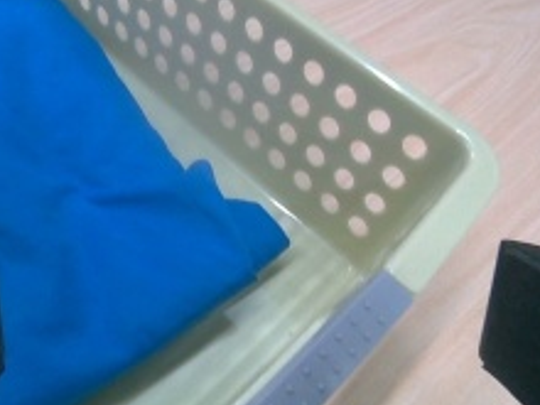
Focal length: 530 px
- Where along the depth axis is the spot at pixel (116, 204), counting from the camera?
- In this image, the depth of the spot at pixel (116, 204) is roughly 20.9 cm.
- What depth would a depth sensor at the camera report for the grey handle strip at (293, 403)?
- From where the picture was taken, the grey handle strip at (293, 403) is about 11.3 cm away.
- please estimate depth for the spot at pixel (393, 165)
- Relative to the camera, the spot at pixel (393, 165) sits at a depth of 20.1 cm.
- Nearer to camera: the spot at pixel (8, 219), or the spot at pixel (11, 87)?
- Of the spot at pixel (8, 219) and the spot at pixel (11, 87), the lower depth value goes to the spot at pixel (8, 219).
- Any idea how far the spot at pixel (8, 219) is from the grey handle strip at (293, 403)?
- The actual distance between the spot at pixel (8, 219) and the grey handle strip at (293, 403) is close to 12.6 cm.
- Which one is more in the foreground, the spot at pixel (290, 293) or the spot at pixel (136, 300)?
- Of the spot at pixel (290, 293) and the spot at pixel (136, 300), nearest the camera position is the spot at pixel (136, 300).
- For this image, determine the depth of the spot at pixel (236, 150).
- The range from the camera to the spot at pixel (236, 150) is 25.0 cm.
